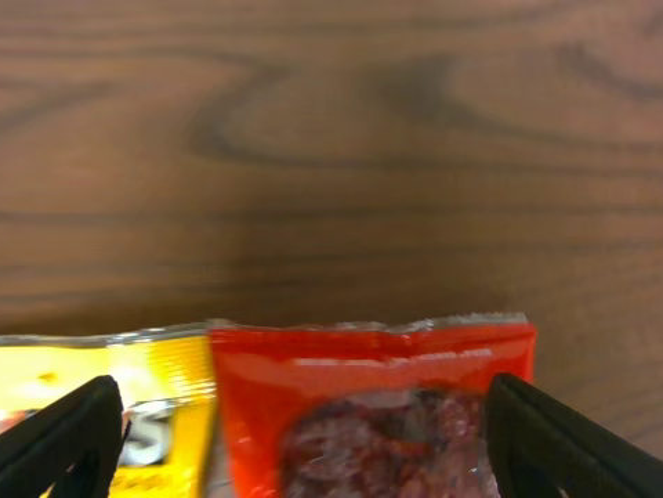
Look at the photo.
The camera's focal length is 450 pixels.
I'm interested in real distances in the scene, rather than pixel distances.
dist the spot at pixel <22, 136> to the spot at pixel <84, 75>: 1.4in.
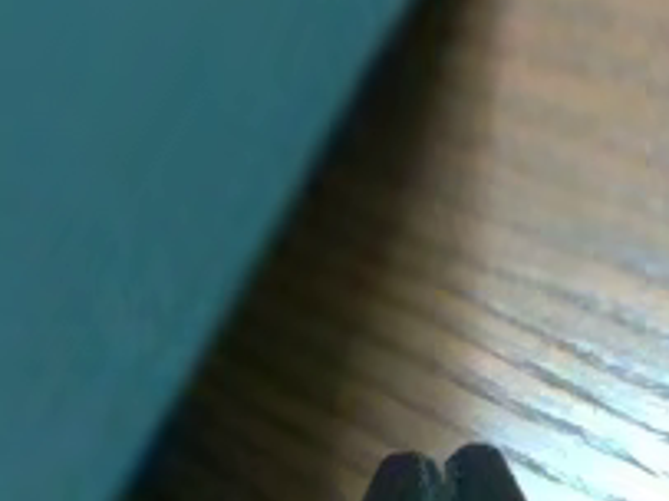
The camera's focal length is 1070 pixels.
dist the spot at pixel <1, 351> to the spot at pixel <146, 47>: 1.9in.
